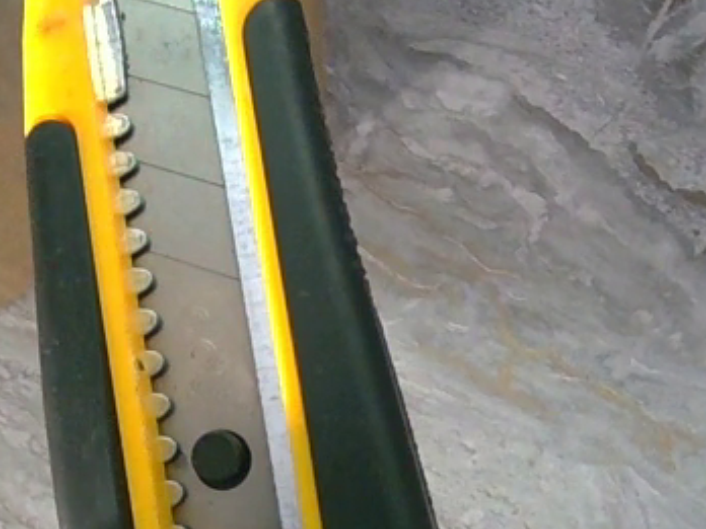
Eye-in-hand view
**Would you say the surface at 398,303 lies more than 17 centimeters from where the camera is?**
Yes.

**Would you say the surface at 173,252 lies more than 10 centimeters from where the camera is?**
No.

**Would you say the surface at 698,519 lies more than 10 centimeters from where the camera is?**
Yes.

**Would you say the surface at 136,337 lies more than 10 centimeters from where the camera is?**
No.

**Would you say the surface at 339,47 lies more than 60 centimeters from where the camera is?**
No.

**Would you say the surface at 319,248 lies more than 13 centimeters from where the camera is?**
No.

